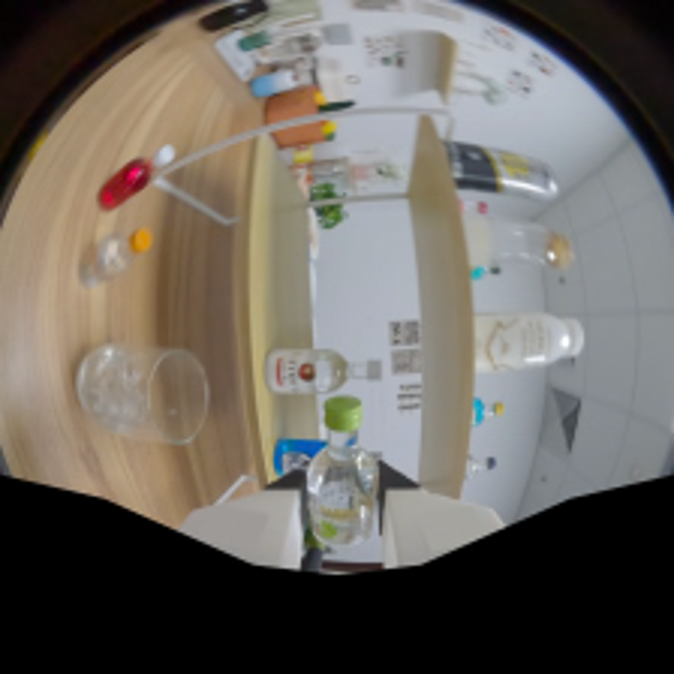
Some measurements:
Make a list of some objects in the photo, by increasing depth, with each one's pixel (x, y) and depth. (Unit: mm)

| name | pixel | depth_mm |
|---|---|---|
| clear glass cup | [136, 392] | 115 |
| silver black bottle | [488, 170] | 176 |
| white bottle | [519, 341] | 179 |
| green plant | [311, 540] | 202 |
| white bottle | [287, 371] | 212 |
| wooden shelf | [440, 245] | 212 |
| blue package | [284, 446] | 226 |
| wooden shelf | [278, 230] | 260 |
| green plant | [329, 218] | 1322 |

